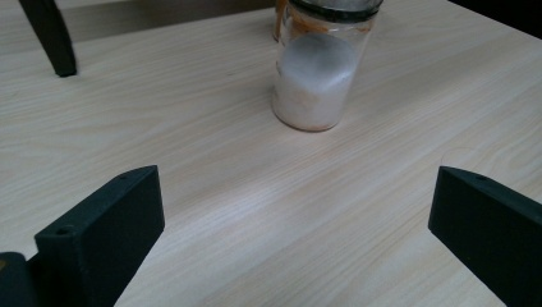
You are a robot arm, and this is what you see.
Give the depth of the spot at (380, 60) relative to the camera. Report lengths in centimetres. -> 39.6 cm
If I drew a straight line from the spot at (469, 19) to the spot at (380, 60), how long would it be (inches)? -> 12.2 in
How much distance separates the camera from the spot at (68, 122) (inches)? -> 10.1 in
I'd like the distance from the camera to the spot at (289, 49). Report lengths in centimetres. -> 24.4 cm
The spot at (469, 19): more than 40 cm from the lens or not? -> yes
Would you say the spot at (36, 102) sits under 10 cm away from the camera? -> no
